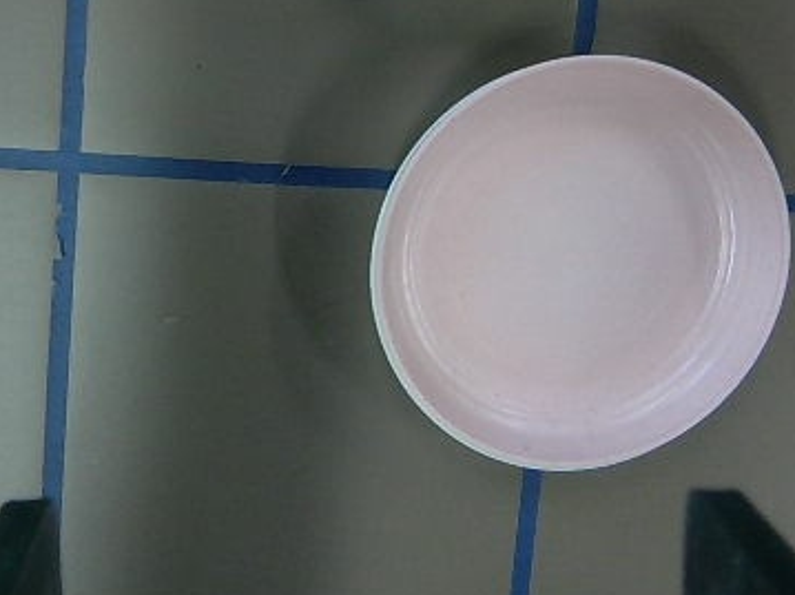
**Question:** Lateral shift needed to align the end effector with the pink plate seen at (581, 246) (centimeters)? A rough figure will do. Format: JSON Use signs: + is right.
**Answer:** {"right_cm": 13}

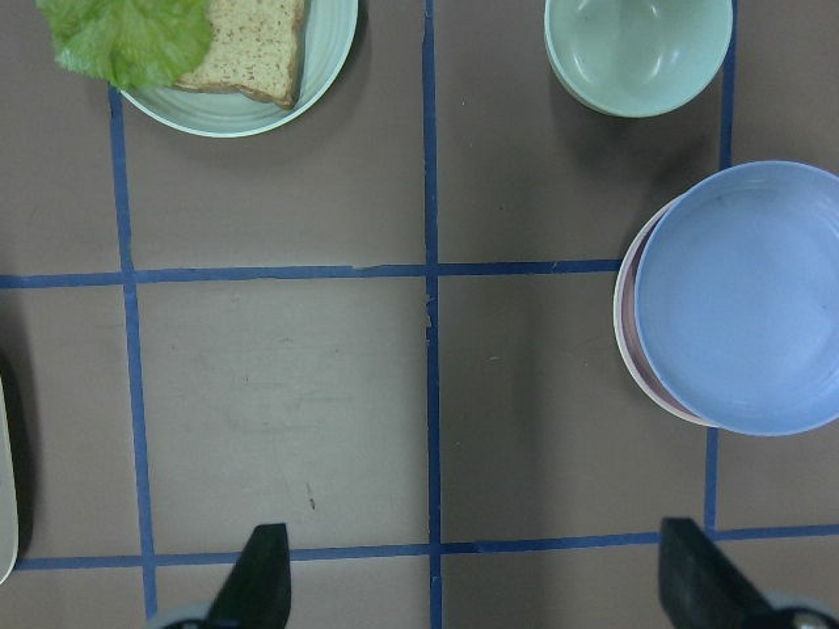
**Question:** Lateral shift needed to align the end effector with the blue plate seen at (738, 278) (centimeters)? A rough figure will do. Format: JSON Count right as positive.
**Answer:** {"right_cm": 24}

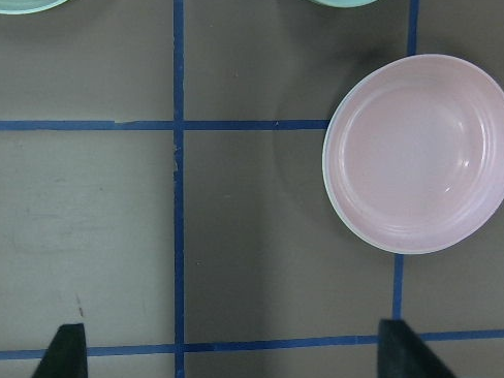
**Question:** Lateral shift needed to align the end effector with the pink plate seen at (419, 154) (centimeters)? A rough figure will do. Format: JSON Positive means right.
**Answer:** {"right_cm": 22}

